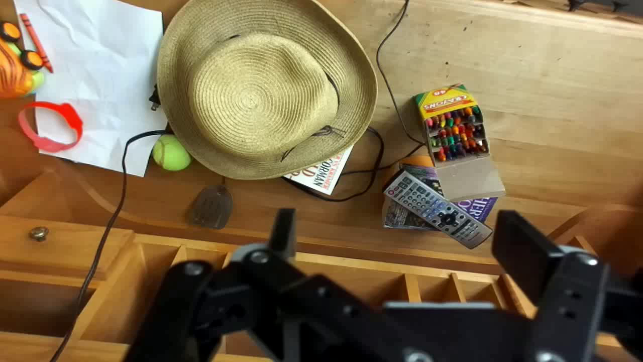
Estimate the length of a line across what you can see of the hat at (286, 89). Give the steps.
True span ≈ 32.5 cm
Edge pixels: (158, 89), (376, 89)
Apparent span = 376 - 158 = 218 px
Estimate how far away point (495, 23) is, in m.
0.513
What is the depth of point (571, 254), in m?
0.118
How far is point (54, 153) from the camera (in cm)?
61.6
